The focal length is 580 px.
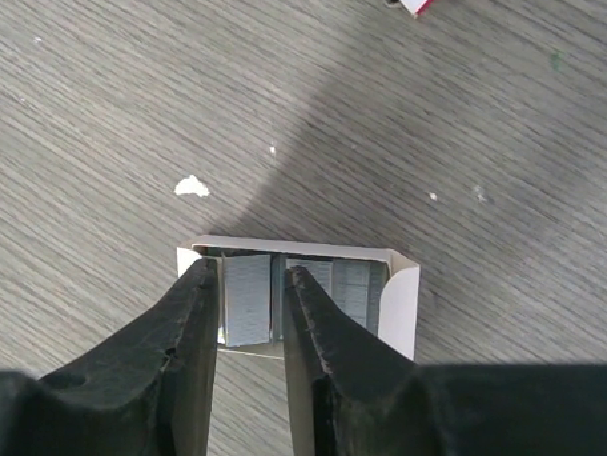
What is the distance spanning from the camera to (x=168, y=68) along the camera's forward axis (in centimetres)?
15.7

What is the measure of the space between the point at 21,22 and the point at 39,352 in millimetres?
110

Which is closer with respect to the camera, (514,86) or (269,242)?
(514,86)

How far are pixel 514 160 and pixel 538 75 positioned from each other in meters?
0.02

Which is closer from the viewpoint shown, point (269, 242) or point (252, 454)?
point (269, 242)

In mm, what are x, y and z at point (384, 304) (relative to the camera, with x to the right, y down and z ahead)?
(21, 20, 153)

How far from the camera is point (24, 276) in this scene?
187mm

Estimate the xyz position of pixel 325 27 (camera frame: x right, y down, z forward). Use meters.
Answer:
(0.005, -0.051, 0.146)

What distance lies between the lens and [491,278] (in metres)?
0.16

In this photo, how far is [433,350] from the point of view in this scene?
0.17 metres

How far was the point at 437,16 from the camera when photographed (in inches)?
5.55

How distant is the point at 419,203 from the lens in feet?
0.51

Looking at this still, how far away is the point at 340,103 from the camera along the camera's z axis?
15.1cm

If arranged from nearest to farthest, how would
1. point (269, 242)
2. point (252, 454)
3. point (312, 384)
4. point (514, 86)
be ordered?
point (312, 384), point (514, 86), point (269, 242), point (252, 454)

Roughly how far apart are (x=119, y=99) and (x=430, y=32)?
0.09 meters

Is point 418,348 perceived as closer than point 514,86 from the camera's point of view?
No

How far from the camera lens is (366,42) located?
14.6 centimetres

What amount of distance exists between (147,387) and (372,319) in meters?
0.09

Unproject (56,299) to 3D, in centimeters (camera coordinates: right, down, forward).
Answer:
(-8.3, 2.4, 18.7)

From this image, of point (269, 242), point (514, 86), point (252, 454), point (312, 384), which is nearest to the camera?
point (312, 384)

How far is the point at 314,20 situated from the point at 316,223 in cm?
5.4

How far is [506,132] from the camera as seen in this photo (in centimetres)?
14.6

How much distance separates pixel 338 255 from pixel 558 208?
0.184ft
